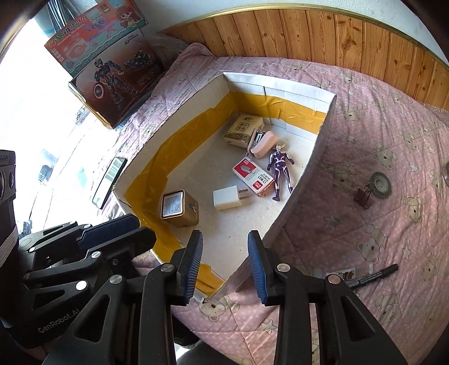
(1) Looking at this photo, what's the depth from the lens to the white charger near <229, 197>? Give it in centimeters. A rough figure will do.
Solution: about 28 cm
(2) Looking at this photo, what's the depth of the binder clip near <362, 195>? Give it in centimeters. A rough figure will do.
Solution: about 22 cm
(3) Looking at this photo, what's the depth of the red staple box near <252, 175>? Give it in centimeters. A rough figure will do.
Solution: about 29 cm
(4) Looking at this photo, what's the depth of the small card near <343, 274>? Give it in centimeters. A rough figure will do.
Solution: about 18 cm
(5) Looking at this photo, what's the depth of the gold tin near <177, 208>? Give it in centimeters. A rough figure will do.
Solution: about 26 cm
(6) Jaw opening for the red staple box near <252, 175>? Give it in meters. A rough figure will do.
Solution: about 0.04 m
